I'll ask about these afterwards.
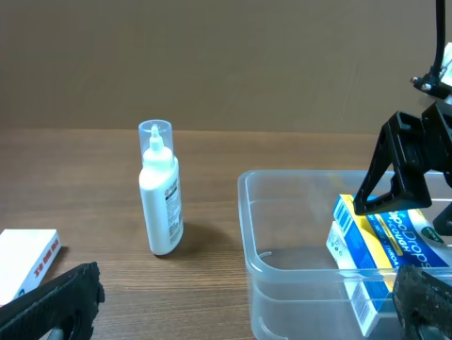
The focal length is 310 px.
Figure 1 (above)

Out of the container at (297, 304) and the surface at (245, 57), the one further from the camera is the surface at (245, 57).
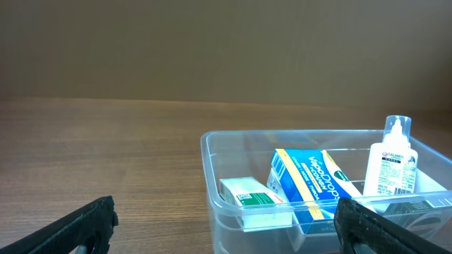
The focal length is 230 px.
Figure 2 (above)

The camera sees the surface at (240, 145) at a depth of three hundred ten millimetres.
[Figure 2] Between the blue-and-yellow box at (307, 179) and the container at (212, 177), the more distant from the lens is the blue-and-yellow box.
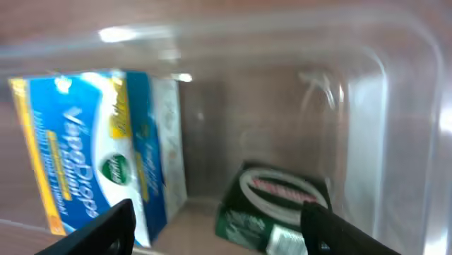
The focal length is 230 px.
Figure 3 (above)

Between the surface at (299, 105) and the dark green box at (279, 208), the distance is eighty millimetres.
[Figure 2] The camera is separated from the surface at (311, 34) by five hundred sixty-nine millimetres.
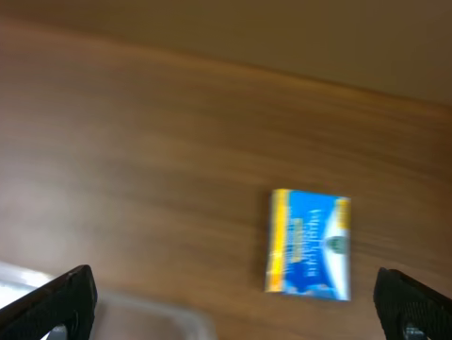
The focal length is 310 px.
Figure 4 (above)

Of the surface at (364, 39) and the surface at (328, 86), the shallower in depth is the surface at (364, 39).
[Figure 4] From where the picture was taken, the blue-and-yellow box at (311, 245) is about three hundred twenty-nine millimetres away.
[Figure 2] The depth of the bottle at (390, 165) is three hundred five millimetres.
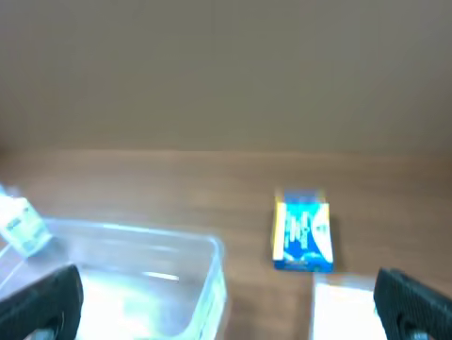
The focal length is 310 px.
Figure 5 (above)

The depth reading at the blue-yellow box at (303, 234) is four hundred fifty-seven millimetres.
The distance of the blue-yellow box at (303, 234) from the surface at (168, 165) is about three hundred seventy-eight millimetres.
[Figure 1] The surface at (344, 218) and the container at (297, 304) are one hundred five millimetres apart.
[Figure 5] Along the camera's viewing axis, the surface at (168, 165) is seven hundred eighteen millimetres out.
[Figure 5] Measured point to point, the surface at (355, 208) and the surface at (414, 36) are two hundred eighty-nine millimetres apart.
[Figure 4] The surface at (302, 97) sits four hundred twenty-nine millimetres from the camera.
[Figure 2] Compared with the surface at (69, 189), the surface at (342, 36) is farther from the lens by two hundred sixty millimetres.
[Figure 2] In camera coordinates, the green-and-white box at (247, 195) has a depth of two hundred forty-four millimetres.
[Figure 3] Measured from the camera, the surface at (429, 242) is one hundred sixty-one millimetres away.
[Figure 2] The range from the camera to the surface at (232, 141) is three hundred five millimetres.
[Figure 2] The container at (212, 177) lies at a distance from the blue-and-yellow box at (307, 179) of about one hundred fourteen millimetres.
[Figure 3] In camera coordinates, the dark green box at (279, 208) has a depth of one hundred twenty-nine millimetres.
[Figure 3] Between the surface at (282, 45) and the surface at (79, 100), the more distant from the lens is the surface at (282, 45).
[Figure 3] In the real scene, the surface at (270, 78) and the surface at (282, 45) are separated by twenty-six millimetres, point to point.
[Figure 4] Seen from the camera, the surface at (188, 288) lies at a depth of three hundred thirty-one millimetres.
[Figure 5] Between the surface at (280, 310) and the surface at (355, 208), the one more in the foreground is the surface at (280, 310).
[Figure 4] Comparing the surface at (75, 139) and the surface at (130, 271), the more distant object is the surface at (75, 139).
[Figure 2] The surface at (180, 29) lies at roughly five hundred thirty millimetres from the camera.
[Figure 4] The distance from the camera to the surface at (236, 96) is four hundred twenty-seven millimetres.
